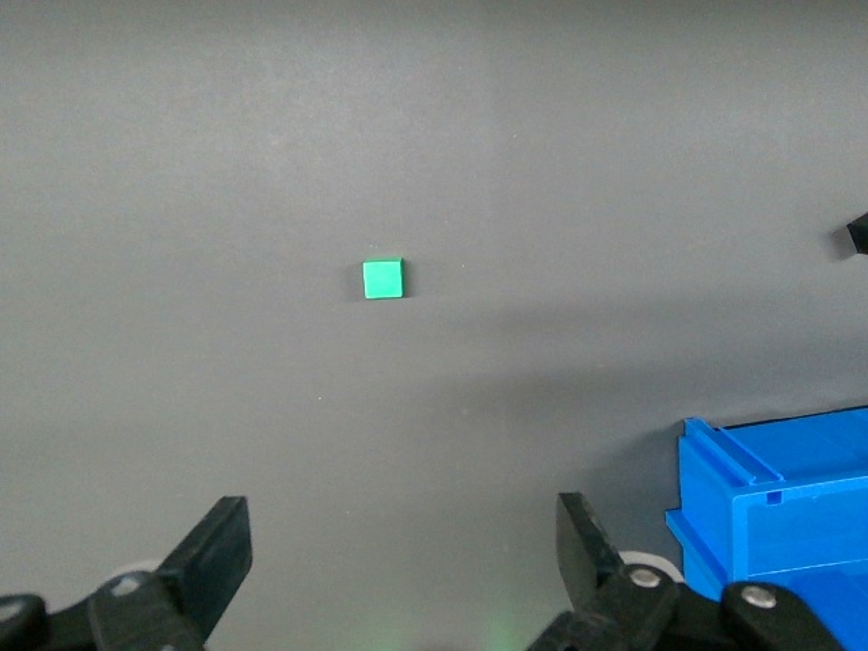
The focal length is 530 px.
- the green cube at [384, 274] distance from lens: 51.2cm
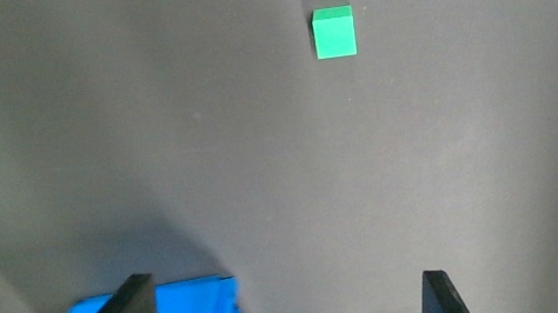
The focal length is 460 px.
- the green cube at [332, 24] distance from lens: 39.7cm
